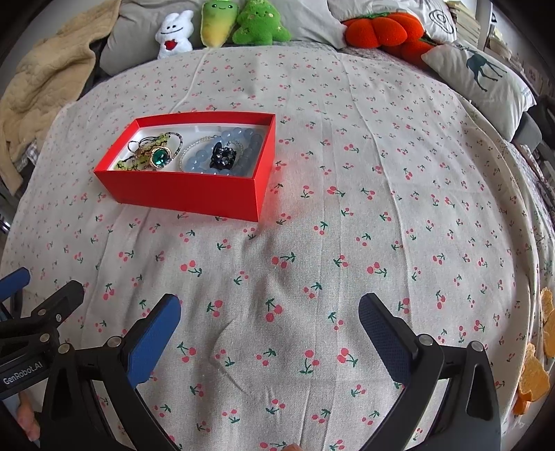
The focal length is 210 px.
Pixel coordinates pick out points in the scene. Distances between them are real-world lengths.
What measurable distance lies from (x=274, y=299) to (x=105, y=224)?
7.97 inches

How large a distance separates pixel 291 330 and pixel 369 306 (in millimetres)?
71

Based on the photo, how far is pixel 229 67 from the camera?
31.4 cm

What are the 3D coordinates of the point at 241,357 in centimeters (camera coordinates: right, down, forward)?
(-2.1, 8.6, 13.0)

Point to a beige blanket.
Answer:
[37, 93]

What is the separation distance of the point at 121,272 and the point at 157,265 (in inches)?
1.70

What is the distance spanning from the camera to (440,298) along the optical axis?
14.3cm

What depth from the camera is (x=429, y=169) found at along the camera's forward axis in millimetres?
216

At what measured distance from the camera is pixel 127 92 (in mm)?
316

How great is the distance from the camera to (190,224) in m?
0.19

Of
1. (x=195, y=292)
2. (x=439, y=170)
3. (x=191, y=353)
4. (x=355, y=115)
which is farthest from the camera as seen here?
(x=355, y=115)

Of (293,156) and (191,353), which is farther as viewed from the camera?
(293,156)

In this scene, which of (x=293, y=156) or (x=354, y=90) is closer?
(x=293, y=156)

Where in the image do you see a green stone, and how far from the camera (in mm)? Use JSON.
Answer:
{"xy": [160, 156], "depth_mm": 173}

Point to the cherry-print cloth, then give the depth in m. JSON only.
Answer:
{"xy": [347, 207], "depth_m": 0.189}

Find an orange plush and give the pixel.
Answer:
(381,29)

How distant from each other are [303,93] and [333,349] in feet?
1.17

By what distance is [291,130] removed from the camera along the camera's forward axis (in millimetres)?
244

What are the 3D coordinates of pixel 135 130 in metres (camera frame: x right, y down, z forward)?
(-0.170, -0.129, 0.203)

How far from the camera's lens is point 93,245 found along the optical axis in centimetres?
17.5

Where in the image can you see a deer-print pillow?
(486, 80)

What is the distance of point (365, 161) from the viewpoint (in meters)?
0.22

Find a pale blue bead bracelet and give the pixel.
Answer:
(201, 160)
